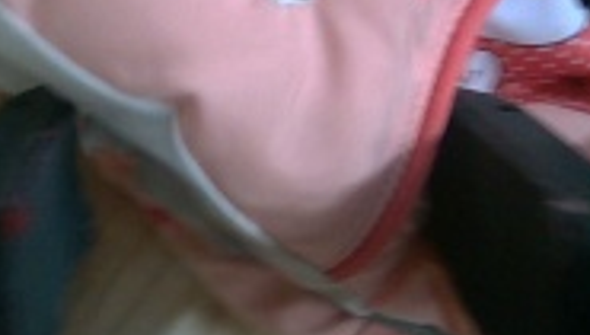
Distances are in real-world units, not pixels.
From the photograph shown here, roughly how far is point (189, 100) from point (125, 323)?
51 mm

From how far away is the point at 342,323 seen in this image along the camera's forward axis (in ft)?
0.332

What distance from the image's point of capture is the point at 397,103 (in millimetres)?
88

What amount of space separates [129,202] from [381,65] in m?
0.053

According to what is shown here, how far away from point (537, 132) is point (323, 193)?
26 mm

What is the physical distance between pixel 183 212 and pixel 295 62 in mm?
27

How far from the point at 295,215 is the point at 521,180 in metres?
0.026

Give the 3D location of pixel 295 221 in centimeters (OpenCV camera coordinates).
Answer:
(0.0, 0.7, 8.7)

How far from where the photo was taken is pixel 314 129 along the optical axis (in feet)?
0.276

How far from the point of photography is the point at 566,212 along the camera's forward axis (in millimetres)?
71

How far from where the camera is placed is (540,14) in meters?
0.097

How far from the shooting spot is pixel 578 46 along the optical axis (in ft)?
0.331

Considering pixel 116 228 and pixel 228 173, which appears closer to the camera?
pixel 228 173

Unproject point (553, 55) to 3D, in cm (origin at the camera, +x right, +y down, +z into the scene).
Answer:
(3.5, -1.6, 10.2)

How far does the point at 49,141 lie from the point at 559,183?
0.055 m

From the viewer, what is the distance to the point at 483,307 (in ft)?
0.289

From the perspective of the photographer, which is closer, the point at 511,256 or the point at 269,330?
the point at 511,256

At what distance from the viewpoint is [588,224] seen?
0.071 m

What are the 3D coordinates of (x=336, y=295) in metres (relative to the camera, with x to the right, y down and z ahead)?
(0.005, 0.017, 0.098)

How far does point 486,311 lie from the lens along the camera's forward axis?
88mm
